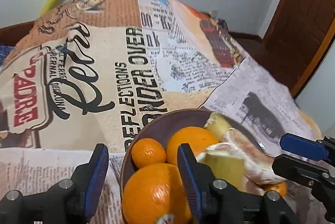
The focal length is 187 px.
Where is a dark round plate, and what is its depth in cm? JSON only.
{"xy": [176, 121], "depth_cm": 22.6}
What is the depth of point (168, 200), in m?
0.119
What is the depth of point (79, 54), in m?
0.350
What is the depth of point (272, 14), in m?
1.646
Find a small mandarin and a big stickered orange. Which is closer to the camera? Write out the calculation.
Small mandarin: pixel (148, 157), depth ≈ 17.4 cm
Big stickered orange: pixel (157, 200), depth ≈ 11.8 cm
Compare the depths: 11.8 < 17.4
Closer: big stickered orange
